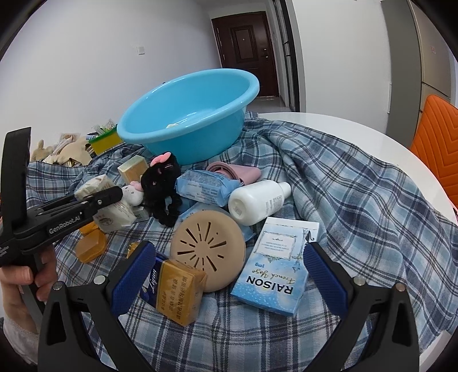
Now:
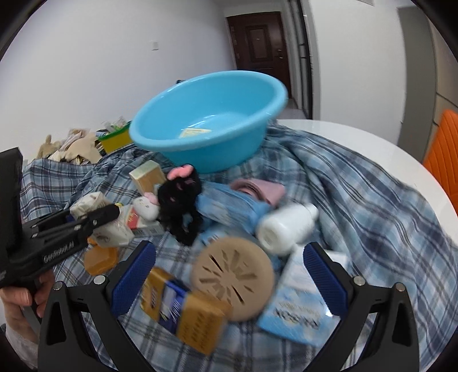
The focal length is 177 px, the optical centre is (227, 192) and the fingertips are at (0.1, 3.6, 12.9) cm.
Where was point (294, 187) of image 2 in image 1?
[270, 169]
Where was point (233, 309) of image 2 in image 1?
[206, 276]
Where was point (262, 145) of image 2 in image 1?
[241, 136]
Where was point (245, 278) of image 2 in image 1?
[217, 246]
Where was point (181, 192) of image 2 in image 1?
[161, 175]
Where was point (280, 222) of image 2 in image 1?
[248, 193]
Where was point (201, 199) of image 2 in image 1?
[179, 181]
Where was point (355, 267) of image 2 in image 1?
[331, 237]
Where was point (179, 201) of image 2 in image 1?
[160, 185]
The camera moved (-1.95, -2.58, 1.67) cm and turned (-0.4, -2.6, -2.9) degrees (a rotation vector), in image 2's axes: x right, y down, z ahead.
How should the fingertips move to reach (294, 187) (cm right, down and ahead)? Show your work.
Match in image 1: (270, 169)
Lens distortion: small
Without the rotation = (270, 169) rotated by (0.4, 2.6, 2.9) degrees = (280, 170)
Shift in y = 170 - 187 = -17 px
Pixels from centre = 170 - 192 = -22 px
Depth = (focal length * move down - pixels from centre * move ahead) / shift = (177 * (-2.58) - (-22) * 1.67) / (-17) = (-456.66 - (-36.74)) / (-17) = -419.92 / (-17) = 24.7 cm
Right of the camera ≈ 9.9 cm
Down from the camera ≈ -0.7 cm
Offset = (right, down, depth) - fingertips = (9.9, -0.7, 24.7) - (0.1, 3.6, 12.9) = (9.8, -4.3, 11.8) cm
Between the fingers? no
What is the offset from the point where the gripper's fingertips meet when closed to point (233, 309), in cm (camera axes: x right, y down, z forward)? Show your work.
Match in image 1: (206, 276)
Lens distortion: too large to triangulate
Depth ≈ 12.4 cm
Right of the camera ≈ 0.4 cm
Down from the camera ≈ 9.8 cm
Offset = (right, down, depth) - fingertips = (0.4, 9.8, 12.4) - (0.1, 3.6, 12.9) = (0.3, 6.2, -0.5) cm
Between the fingers? no
